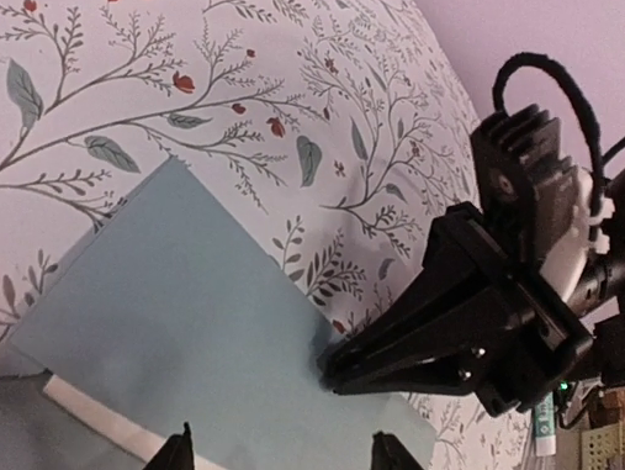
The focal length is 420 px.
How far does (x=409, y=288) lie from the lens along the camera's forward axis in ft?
0.60

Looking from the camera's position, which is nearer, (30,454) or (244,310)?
(30,454)

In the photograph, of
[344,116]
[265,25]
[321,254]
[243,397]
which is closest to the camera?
[243,397]

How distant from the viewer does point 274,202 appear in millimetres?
193

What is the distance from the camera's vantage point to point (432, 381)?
0.19m

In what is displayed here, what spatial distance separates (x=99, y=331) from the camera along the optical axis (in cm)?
11.5

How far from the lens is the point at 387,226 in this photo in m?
0.26

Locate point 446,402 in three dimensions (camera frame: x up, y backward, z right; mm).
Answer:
(-112, -260, 92)

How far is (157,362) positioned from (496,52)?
0.65 metres

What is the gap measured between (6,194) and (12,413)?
65 mm

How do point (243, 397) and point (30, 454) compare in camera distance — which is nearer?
point (30, 454)

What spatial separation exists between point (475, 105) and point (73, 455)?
68.2 centimetres

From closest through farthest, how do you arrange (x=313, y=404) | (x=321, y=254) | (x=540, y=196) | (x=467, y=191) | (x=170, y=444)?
1. (x=170, y=444)
2. (x=540, y=196)
3. (x=313, y=404)
4. (x=321, y=254)
5. (x=467, y=191)

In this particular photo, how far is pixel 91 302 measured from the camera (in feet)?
0.38

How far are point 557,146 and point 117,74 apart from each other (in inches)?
6.38

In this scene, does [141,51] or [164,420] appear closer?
[164,420]

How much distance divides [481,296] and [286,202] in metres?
0.10

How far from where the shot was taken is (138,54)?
0.518 feet

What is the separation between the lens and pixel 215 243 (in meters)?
0.16

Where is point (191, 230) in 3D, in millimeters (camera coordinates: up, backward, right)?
(2, -153, -45)

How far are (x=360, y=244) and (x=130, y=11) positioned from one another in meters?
0.17

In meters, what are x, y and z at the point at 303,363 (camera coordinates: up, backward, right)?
(-0.054, -0.173, -0.003)

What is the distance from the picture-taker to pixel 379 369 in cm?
16.7
